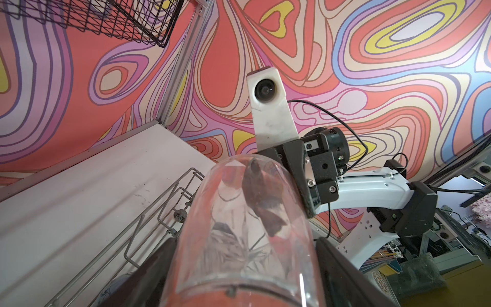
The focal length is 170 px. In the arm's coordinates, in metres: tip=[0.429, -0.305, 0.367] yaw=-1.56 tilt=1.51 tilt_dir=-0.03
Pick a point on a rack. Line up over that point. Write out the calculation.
Rack: pixel (154, 221)
Spot straight below the gripper: below the image
Offset right in the image ≈ -0.048 m
Offset up in the image ≈ 0.234 m
Image right, in the arm's axes = (cos(yaw), sin(yaw)) = (cos(-1.56), sin(-1.56)) = (0.011, -1.000)
Image up, in the arm's axes = (-sin(yaw), cos(yaw)) = (1.000, 0.011)
Move = offset right · image right + offset up · image up = -0.048 · (0.011, -1.000) + 0.234 · (1.000, 0.011) = (0.233, 0.051) m
Goal = tip + move = (0.429, -0.305) + (0.233, 0.051) = (0.662, -0.254) m
Distance to move = √(0.233² + 0.051²) = 0.239 m
Already lined up (within 0.02 m)? 0.239 ≥ 0.02, so no
